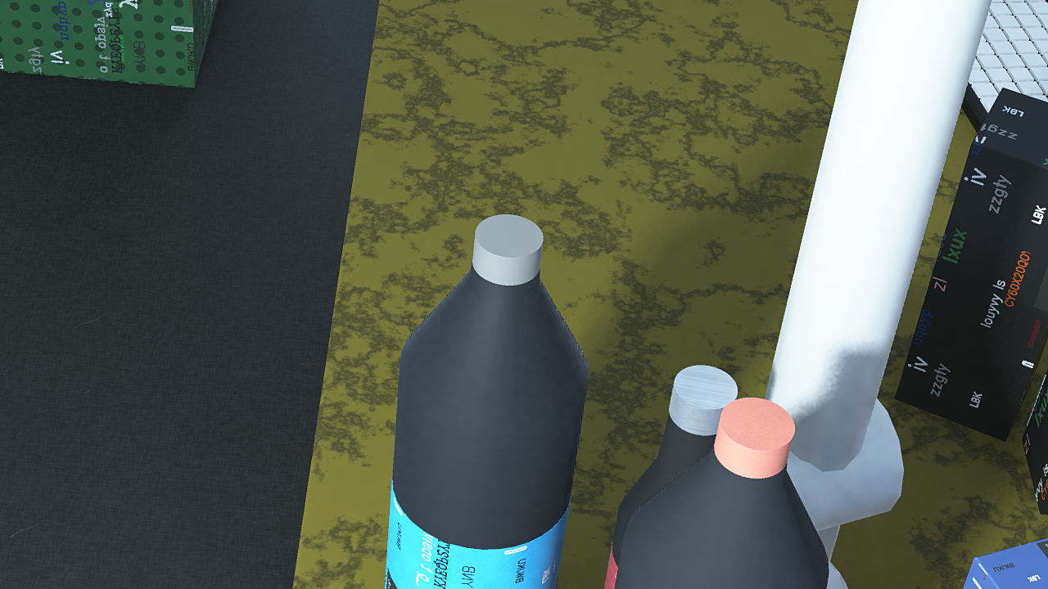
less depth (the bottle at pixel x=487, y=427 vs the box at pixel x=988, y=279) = the bottle
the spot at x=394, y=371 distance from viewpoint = 122 centimeters
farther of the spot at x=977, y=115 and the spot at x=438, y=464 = the spot at x=977, y=115
